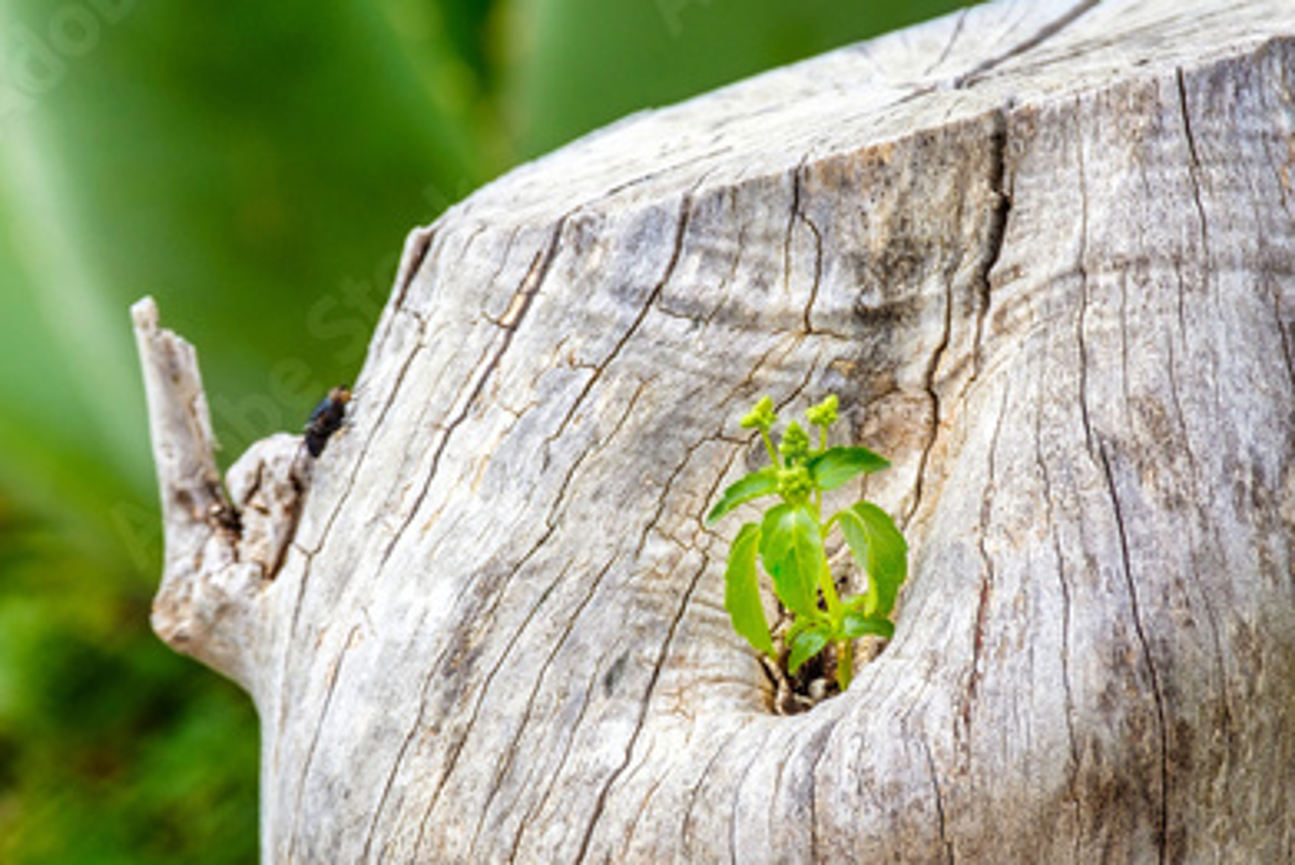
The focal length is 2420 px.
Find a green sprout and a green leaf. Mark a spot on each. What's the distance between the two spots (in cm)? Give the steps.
Green sprout: at (806, 545), depth ≈ 59.9 cm
Green leaf: at (746, 591), depth ≈ 61.0 cm
Offset across the image ≈ 1.9 cm
Depth offset = 61.0 − 59.9 = 1.1 cm
Total distance = √(offset across the image² + depth offset²) = √(1.9² + 1.1²) = 2.2 cm
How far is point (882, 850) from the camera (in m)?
0.57
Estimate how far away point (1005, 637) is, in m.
0.58
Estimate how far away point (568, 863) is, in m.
0.59
